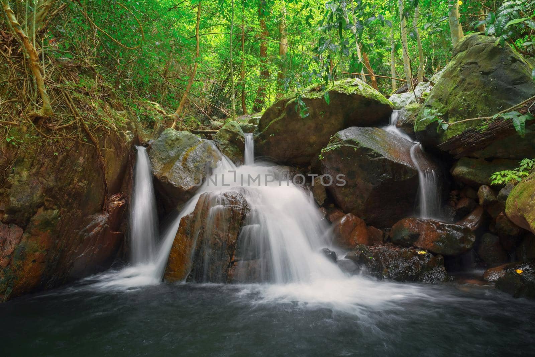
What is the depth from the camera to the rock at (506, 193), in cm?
434.0
